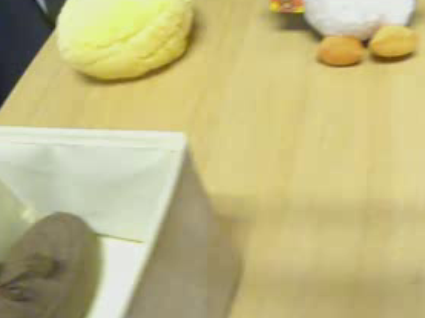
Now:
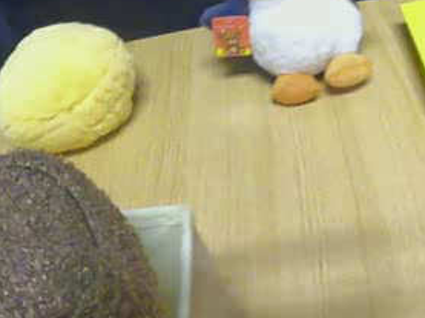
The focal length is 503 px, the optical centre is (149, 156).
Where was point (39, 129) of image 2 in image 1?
[94, 55]
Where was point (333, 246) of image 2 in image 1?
[336, 205]
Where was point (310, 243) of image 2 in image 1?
[316, 199]
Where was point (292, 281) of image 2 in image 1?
[290, 231]
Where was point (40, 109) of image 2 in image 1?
[97, 38]
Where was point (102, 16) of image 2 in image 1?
out of view
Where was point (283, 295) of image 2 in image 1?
[279, 243]
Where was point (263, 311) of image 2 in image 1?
[256, 254]
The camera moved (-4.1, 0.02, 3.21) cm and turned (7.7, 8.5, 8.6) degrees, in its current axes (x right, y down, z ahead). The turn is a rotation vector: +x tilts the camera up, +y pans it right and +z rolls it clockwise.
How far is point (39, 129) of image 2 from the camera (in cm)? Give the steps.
In image 1: (94, 55)
Lens distortion: too large to triangulate
Depth by eye: about 51.0 cm
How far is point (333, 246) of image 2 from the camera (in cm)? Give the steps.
In image 1: (336, 205)
Lens distortion: too large to triangulate
Depth by eye: about 37.5 cm
